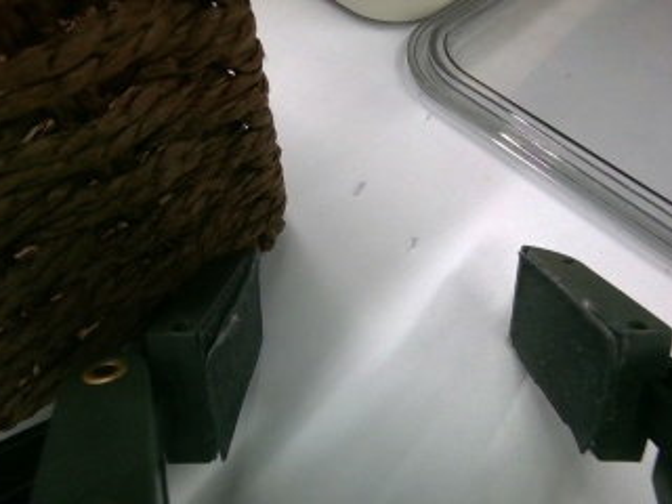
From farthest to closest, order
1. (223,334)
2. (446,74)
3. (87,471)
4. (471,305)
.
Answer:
(446,74) > (471,305) > (223,334) > (87,471)

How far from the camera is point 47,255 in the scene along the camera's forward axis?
0.07 meters

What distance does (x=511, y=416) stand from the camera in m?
0.10

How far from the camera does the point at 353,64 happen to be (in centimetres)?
15.2

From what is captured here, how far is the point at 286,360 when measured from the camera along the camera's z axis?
101mm

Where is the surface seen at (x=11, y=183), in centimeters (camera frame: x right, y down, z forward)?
(-4.3, -0.9, 6.1)

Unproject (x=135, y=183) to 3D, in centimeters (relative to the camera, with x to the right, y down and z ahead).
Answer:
(-3.2, -1.1, 7.4)

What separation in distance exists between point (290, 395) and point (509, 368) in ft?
0.16

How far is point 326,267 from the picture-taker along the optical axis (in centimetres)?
11.3

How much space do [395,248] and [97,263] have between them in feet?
0.22

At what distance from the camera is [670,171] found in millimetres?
128

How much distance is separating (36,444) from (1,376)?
13 mm

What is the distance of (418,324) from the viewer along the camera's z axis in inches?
4.16

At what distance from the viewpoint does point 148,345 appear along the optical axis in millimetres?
64

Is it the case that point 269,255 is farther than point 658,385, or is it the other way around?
point 269,255

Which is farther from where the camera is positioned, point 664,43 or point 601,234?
point 664,43
